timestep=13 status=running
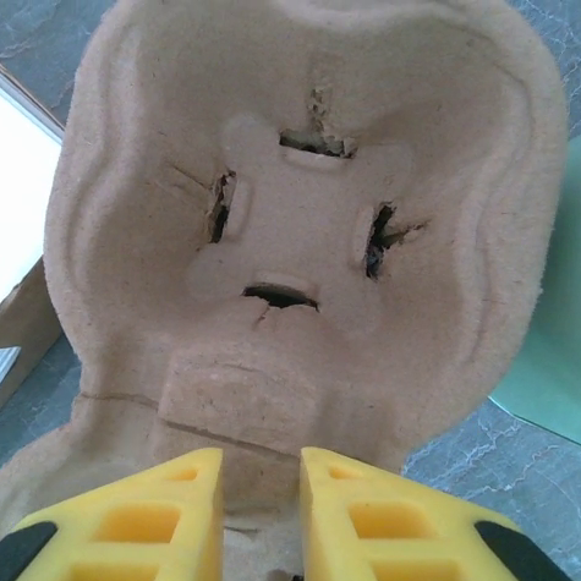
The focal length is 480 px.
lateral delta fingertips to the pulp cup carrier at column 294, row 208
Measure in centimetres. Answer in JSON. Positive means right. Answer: {"right_cm": 0.9}
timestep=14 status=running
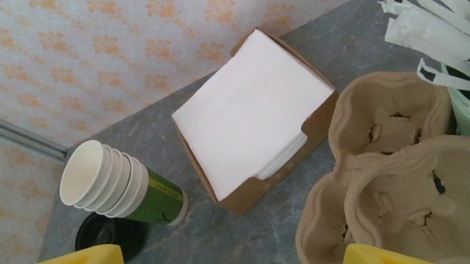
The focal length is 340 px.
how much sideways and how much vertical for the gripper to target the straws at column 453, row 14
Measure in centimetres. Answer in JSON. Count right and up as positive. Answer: {"right_cm": 14.7, "up_cm": 4.6}
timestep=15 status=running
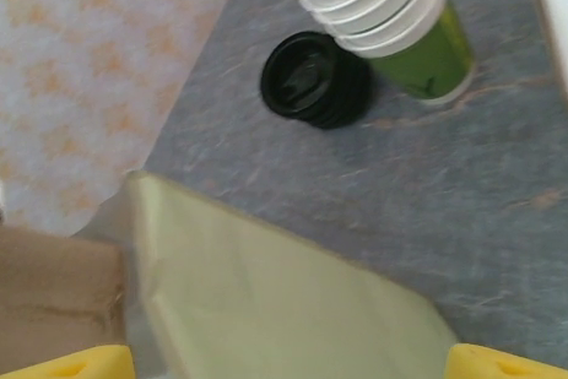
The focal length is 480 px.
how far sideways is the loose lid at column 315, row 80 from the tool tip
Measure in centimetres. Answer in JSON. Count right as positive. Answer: {"right_cm": 2.8}
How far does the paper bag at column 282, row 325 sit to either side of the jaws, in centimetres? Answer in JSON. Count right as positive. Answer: {"right_cm": -0.2}
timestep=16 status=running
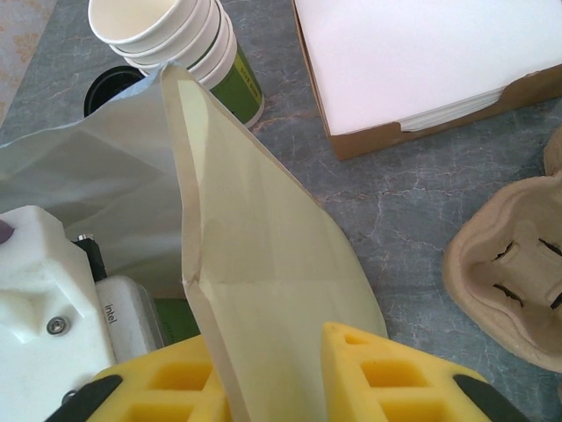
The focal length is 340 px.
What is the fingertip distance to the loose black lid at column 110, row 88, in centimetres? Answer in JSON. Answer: {"answer_cm": 39.8}
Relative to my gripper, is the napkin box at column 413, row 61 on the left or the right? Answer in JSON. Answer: {"answer": "right"}
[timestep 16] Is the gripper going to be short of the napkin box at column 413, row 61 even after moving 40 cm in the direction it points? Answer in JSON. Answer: {"answer": false}
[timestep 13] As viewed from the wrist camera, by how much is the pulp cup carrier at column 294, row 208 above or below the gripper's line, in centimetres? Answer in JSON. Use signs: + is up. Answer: {"up_cm": 3.4}
